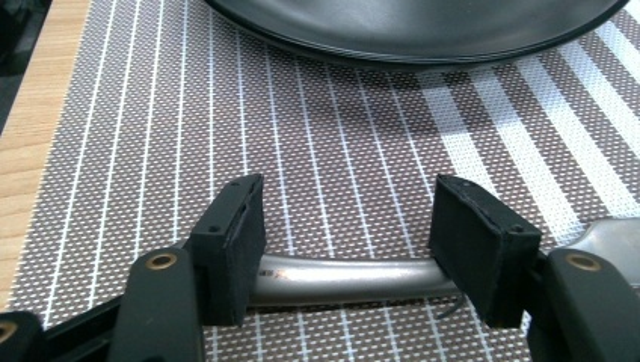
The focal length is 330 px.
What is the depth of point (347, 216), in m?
0.113
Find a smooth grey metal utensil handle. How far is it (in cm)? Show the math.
Location: (299, 281)
Edges: (354, 260), (354, 302)
Span in the image = 302 - 260 = 42 px
Real span ≈ 1.2 cm
Depth = focal length · real span / span in the image = 330 · 1.2 / 42 = 9.4 cm
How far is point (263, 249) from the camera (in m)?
0.099
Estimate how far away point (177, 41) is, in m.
0.157
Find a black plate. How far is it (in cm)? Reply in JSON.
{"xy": [396, 33], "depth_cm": 14.5}
